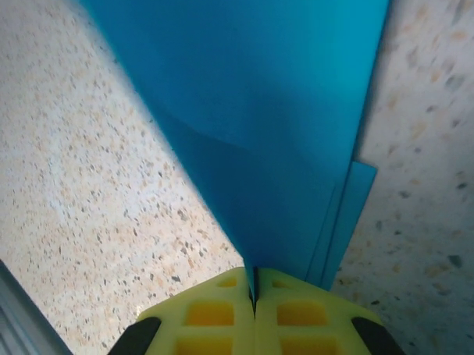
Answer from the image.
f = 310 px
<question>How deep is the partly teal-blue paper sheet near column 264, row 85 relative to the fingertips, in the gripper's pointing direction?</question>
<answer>2.8 cm</answer>
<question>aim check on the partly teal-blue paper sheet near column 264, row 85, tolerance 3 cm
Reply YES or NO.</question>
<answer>NO</answer>
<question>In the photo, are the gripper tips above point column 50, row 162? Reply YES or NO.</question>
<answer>NO</answer>
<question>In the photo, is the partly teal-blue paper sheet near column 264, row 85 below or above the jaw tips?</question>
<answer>above</answer>
